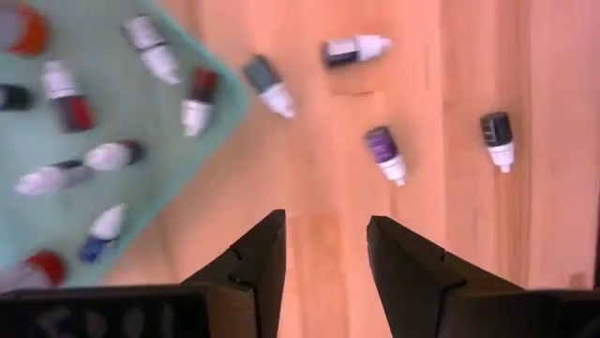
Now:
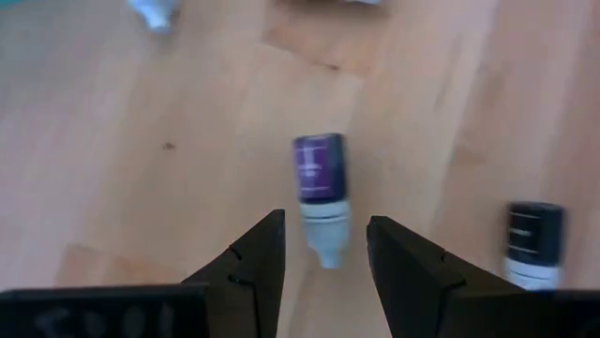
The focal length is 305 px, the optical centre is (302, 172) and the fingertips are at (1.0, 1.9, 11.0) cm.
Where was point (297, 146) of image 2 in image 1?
[369, 140]
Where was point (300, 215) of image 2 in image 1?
[379, 167]
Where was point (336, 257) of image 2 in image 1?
[403, 180]
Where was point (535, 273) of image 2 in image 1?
[501, 149]
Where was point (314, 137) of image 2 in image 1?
[374, 132]
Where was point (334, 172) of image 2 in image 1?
[389, 145]
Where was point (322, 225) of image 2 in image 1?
[392, 169]
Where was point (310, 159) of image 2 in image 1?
[378, 144]
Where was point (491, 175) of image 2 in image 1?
[466, 108]
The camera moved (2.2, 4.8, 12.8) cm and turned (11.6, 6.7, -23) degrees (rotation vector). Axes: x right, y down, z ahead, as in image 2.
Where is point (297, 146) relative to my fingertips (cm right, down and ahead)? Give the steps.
Same point in image 1: (369, 140)
Lens distortion: small
Without the rotation = (369, 140) rotated by (-11.6, -6.7, 23) degrees = (328, 222)
Shift in y = 222 − 146 = 76 px
Pixels from centre = 222 − 172 = 50 px
Depth = (focal length × move down − pixels from centre × move ahead) / shift = (305 × 4.8 − 50 × 12.8) / 76 = (1464 − 640) / 76 = 824 / 76 = 10.8 cm
Right of the camera = (x − centre x) × depth / focal length = (297 − 302) × 10.8 / 305 = -0.2 cm
Down from the camera = (y − centre y) × depth / focal length = (146 − 172) × 10.8 / 305 = -0.9 cm
Offset = (right, down, depth) − fingertips = (-0.2, -0.9, 10.8) − (1.0, 1.9, 11.0) = (-1.2, -2.8, -0.2) cm
Would the fingertips close on that exact spot? no
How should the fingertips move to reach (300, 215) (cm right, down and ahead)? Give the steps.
Same point in image 1: (379, 167)
Lens distortion: small
Without the rotation = (379, 167) rotated by (-11.6, -6.7, 23) degrees = (328, 251)
Shift in y = 251 − 215 = 36 px
Pixels from centre = 251 − 172 = 79 px
Depth = (focal length × move down − pixels from centre × move ahead) / shift = (305 × 4.8 − 79 × 12.8) / 36 = (1464 − 1011.2) / 36 = 452.8 / 36 = 12.6 cm
Right of the camera = (x − centre x) × depth / focal length = (300 − 302) × 12.6 / 305 = -0.1 cm
Down from the camera = (y − centre y) × depth / focal length = (215 − 172) × 12.6 / 305 = 1.8 cm
Offset = (right, down, depth) − fingertips = (-0.1, 1.8, 12.6) − (1.0, 1.9, 11.0) = (-1.1, -0.1, 1.6) cm
Would the fingertips close on that exact spot? maybe
